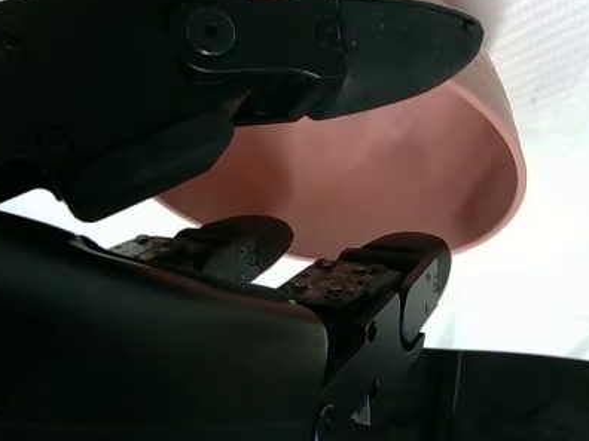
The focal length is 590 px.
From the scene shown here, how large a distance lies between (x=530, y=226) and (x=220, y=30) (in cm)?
26.6

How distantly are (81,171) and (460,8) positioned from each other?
6.02 inches

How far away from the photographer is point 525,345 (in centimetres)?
47.9

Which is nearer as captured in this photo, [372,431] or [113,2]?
[113,2]

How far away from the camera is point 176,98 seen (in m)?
0.085

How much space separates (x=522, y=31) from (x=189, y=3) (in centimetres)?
14.9

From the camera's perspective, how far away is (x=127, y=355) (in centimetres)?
6.6

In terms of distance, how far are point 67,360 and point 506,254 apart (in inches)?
12.60

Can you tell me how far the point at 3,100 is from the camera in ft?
0.248

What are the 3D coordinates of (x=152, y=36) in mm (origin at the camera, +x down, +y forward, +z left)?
(-26, 83, 20)

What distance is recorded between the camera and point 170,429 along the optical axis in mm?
70

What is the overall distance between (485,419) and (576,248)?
1.749ft

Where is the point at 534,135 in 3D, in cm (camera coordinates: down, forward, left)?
(-3.6, 24.3, -10.3)

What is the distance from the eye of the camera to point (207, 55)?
8.4 cm

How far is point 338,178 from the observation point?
236mm

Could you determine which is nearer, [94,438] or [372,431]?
[94,438]

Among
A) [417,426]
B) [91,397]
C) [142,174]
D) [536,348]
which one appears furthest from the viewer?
[417,426]

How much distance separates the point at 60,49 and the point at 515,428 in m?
0.823

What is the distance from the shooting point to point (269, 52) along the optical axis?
0.289ft

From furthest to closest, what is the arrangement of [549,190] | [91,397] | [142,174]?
[549,190]
[142,174]
[91,397]

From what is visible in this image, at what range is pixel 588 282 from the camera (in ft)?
1.173

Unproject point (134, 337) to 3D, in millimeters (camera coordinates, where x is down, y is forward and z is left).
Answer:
(13, 67, 17)

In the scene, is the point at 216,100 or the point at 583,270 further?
the point at 583,270
